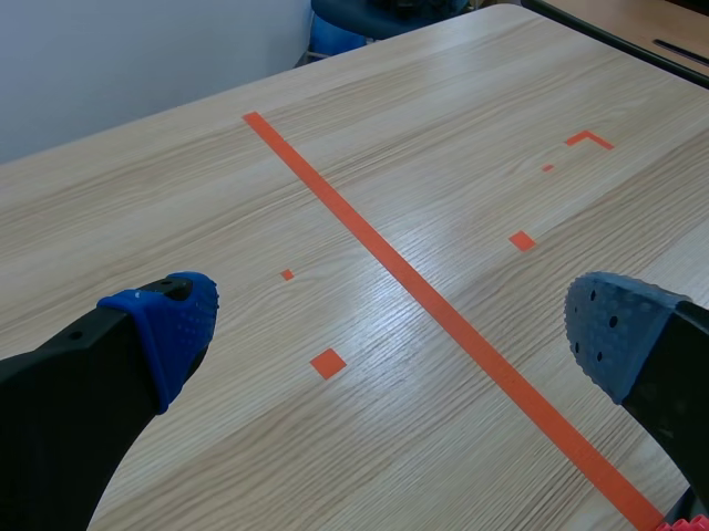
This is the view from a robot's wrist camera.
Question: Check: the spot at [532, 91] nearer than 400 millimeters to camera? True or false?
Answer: false

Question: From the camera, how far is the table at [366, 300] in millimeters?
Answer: ~360 millimeters

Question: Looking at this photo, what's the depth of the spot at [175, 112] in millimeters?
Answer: ~514 millimeters

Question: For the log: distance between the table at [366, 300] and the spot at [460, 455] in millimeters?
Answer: ~137 millimeters

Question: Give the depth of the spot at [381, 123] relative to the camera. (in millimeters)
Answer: ~513 millimeters

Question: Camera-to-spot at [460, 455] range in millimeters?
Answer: ~287 millimeters

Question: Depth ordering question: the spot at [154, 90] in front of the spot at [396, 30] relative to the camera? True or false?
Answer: true

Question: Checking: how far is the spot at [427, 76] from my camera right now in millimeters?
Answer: ~580 millimeters

